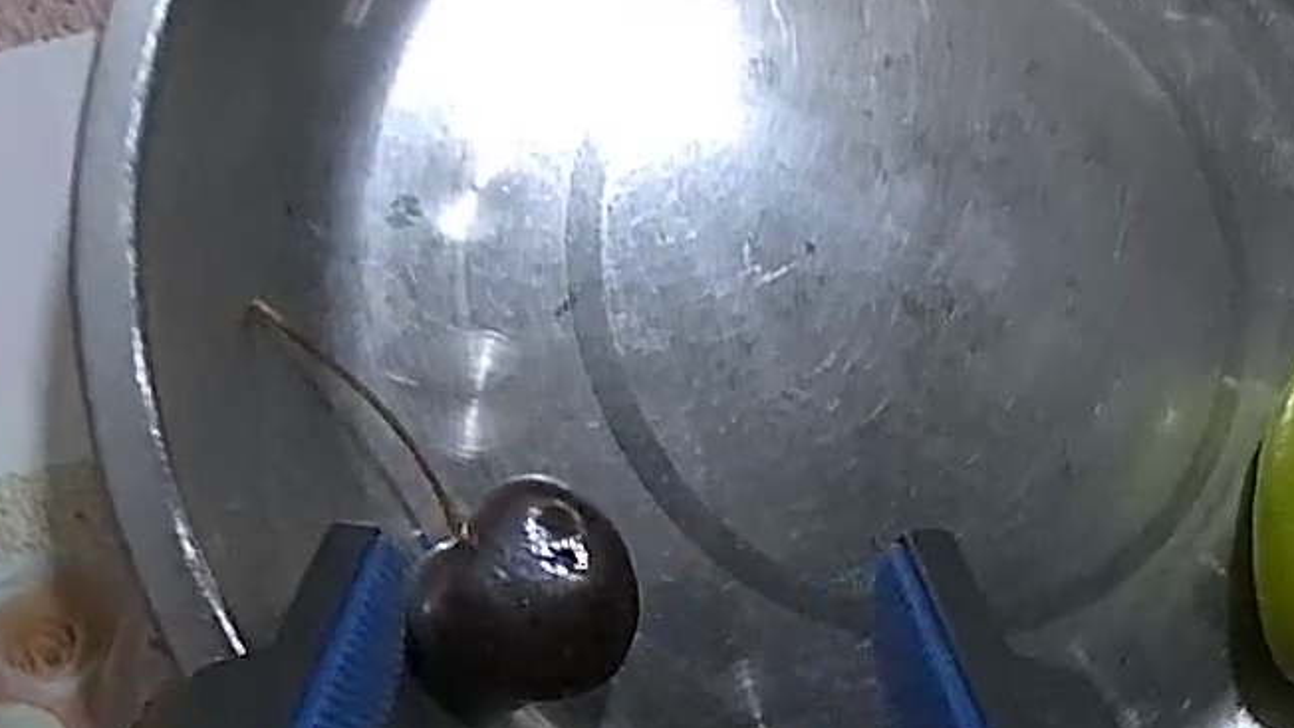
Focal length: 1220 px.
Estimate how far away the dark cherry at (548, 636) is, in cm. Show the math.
True size ≈ 2.5 cm
Opposite edges: (452, 540), (601, 689)
Size in pixels = √((601 - 452)² + (689 - 540)²) = 211 px
Depth = focal length × true size / size in pixels = 1220 × 2.5 / 211 = 14.5 cm
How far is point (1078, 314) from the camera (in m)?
0.181
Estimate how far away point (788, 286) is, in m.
0.174
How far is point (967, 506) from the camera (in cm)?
17.0
